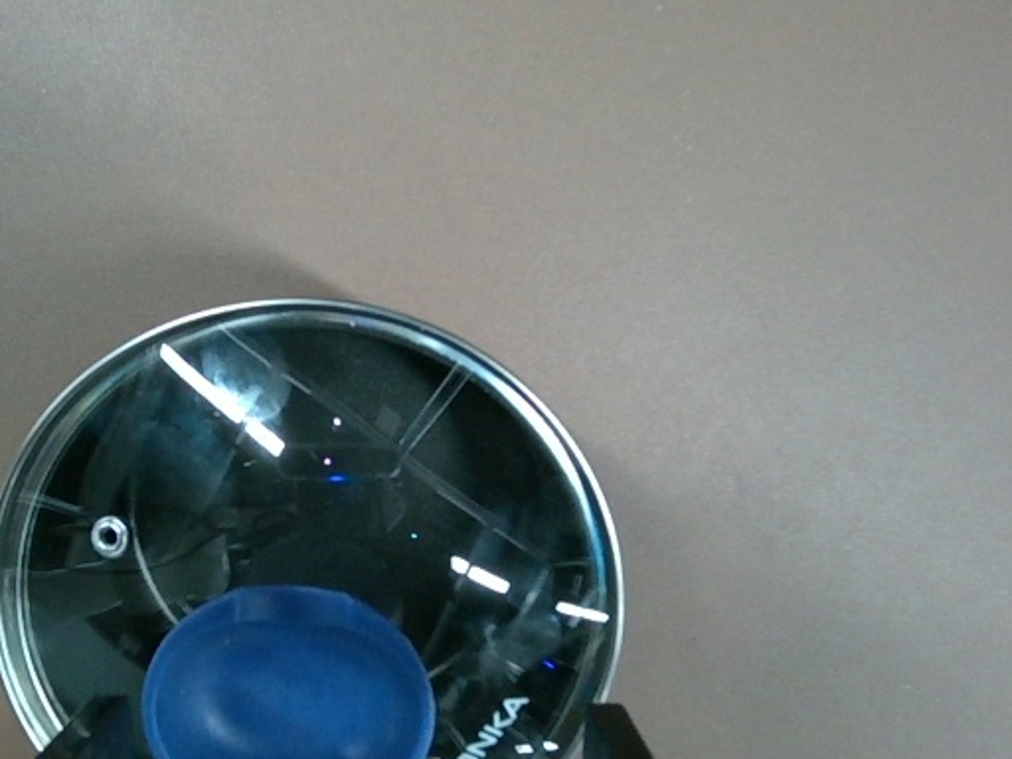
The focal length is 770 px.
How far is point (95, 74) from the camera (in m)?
0.25
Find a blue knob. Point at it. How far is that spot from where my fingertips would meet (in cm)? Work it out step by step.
Where the fingertips would meet: pixel (359, 746), depth ≈ 16.4 cm
Blue knob: pixel (287, 708), depth ≈ 16.1 cm
Forward = object depth − fingertip depth = 16.1 − 16.4 = -0.3 cm
Right of the fingertips ≈ -1.5 cm
Down from the fingertips ≈ -0.9 cm
Distance = √(forward² + right² + down²) = √((-0.3)² + (-1.5)² + (-0.9)²) = 1.8 cm
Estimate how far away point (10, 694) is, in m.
0.20
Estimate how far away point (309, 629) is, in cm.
15.9
